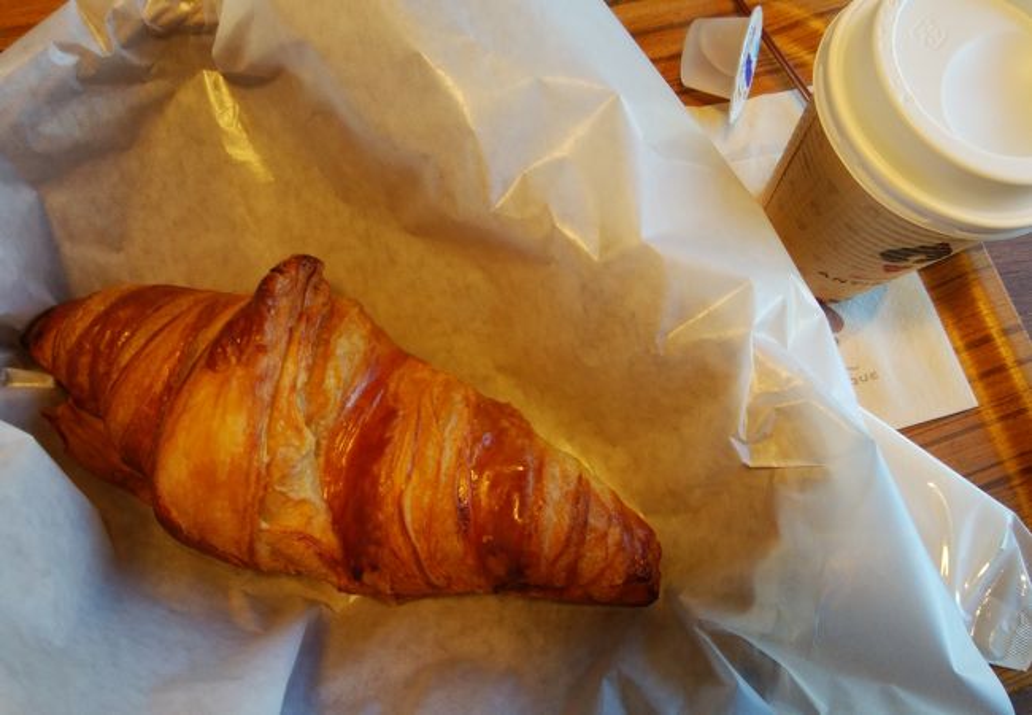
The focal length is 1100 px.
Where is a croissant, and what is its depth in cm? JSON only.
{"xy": [329, 447], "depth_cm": 27.0}
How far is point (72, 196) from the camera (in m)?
0.300
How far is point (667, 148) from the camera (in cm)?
26.9
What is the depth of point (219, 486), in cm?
26.0
